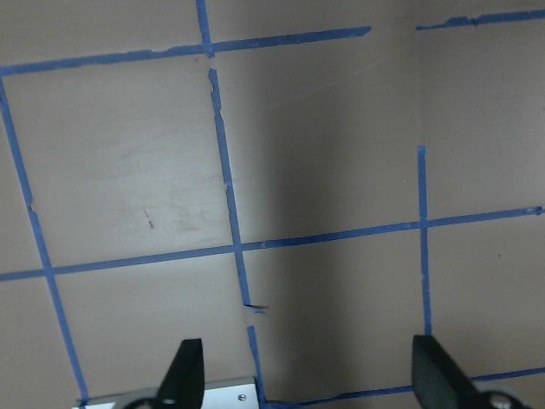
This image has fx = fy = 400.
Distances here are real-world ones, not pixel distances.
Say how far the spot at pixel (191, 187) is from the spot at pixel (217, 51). 6.3 inches
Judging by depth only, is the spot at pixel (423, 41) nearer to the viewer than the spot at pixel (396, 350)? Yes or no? yes
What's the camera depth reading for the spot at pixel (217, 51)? 17.9 inches
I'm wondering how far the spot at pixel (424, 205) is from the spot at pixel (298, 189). 6.5 inches
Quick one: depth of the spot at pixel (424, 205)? 20.1 inches
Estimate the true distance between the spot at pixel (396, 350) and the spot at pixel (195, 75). 17.8 inches
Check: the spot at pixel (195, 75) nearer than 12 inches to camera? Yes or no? no
